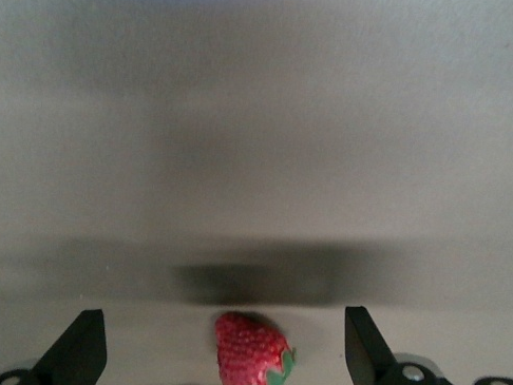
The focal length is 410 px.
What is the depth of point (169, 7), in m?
0.128
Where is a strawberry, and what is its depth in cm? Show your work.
Position in the image: (255, 355)
Edge pixels: (217, 338), (285, 379)
Size in the image = √((285 - 217)² + (379 - 338)²) = 79 px
True size ≈ 3.3 cm
Depth = focal length × true size / size in the image = 410 × 3.3 / 79 = 17.1 cm
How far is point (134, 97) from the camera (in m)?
0.141
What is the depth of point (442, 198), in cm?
15.0
